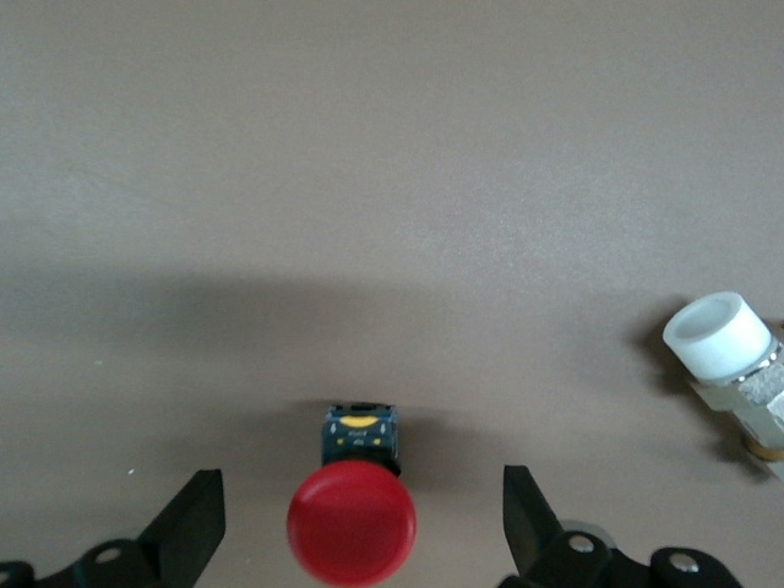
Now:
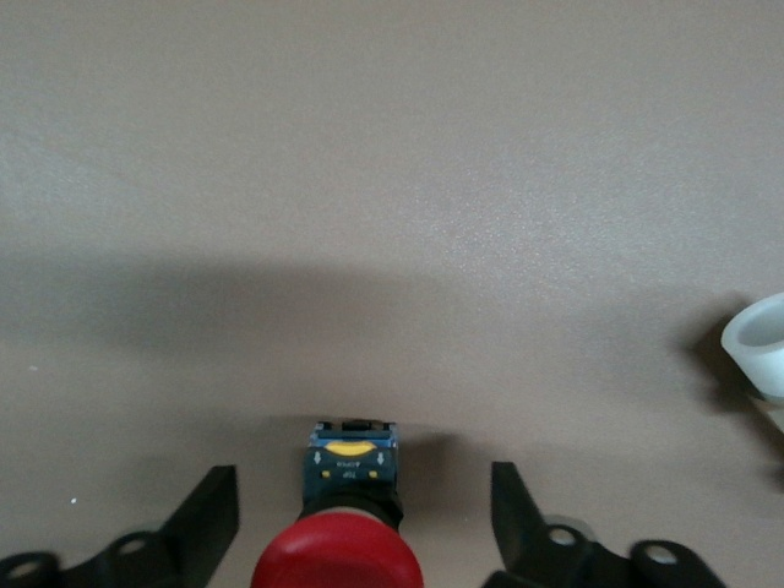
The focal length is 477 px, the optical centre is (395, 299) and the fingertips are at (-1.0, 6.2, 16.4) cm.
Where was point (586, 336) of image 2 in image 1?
[552, 332]
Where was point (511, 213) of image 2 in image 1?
[489, 231]
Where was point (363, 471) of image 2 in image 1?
[369, 439]
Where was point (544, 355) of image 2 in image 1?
[518, 348]
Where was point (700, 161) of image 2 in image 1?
[644, 186]
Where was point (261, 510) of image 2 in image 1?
[283, 479]
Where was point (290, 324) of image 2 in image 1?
[307, 324]
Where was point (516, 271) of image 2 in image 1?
[493, 279]
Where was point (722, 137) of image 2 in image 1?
[663, 166]
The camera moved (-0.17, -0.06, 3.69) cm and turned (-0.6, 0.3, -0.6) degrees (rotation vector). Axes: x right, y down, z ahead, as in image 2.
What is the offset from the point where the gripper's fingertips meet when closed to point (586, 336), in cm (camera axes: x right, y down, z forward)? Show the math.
In image 1: (552, 332)
Lens distortion: small
With the camera's turn undone = (552, 332) rotated by (0.6, -0.3, 0.6) degrees = (549, 329)
Disparity in x = 549 - 586 = -37 px
Pixels from centre = 549 - 395 = 154 px
Depth = (focal length × move right - pixels from centre × move ahead) / disparity = (477 × (-0.17) - 154 × 3.69) / (-37) = (-81.09 - 568.26) / (-37) = -649.35 / (-37) = 17.6 cm
Right of the camera = (x - centre x) × depth / focal length = (586 - 395) × 17.6 / 477 = 7.0 cm
Down from the camera = (y - centre y) × depth / focal length = (336 - 299) × 17.6 / 477 = 1.4 cm
From the fingertips = (right, down, depth) - fingertips = (7.0, 1.4, 17.6) - (-1.0, 6.2, 16.4) = (8.0, -4.8, 1.2) cm
Would the fingertips close on that exact spot? no
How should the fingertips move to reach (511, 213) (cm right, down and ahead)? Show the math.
In image 1: (489, 231)
Lens distortion: small
With the camera's turn undone = (489, 231) rotated by (0.6, -0.3, 0.6) degrees = (487, 227)
Disparity in x = 487 - 511 = -24 px
Pixels from centre = 487 - 395 = 92 px
Depth = (focal length × move right - pixels from centre × move ahead) / disparity = (477 × (-0.17) - 92 × 3.69) / (-24) = (-81.09 - 339.48) / (-24) = -420.57 / (-24) = 17.5 cm
Right of the camera = (x - centre x) × depth / focal length = (511 - 395) × 17.5 / 477 = 4.3 cm
Down from the camera = (y - centre y) × depth / focal length = (213 - 299) × 17.5 / 477 = -3.2 cm
From the fingertips = (right, down, depth) - fingertips = (4.3, -3.2, 17.5) - (-1.0, 6.2, 16.4) = (5.3, -9.4, 1.1) cm
Would the fingertips close on that exact spot? no
